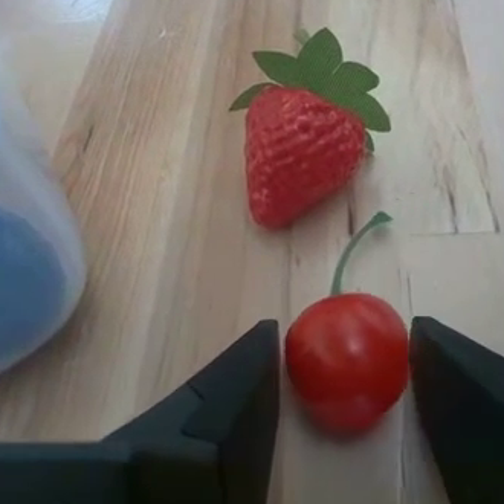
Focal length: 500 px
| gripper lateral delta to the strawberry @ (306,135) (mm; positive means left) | 9 |
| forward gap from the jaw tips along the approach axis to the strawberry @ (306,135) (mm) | 22 |
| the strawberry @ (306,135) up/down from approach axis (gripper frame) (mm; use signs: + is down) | -41 |
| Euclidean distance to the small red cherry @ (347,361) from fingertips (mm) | 16 |
